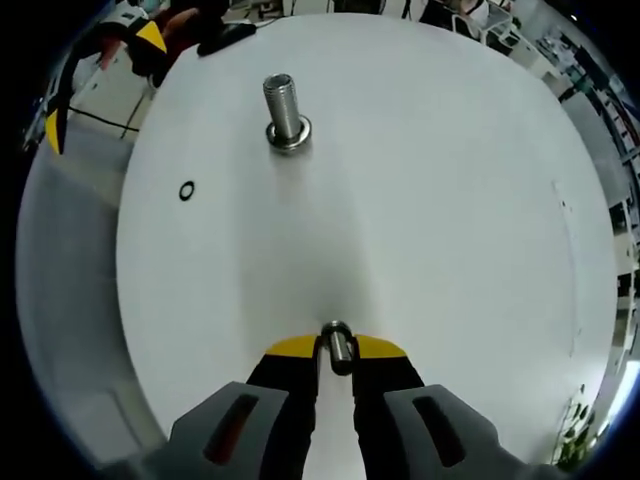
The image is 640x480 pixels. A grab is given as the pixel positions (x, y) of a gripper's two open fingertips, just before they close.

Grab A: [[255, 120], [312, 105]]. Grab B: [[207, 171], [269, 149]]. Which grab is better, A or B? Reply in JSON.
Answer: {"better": "A", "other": "misses"}

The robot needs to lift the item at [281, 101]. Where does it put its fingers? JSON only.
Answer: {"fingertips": [[255, 124], [314, 110]]}

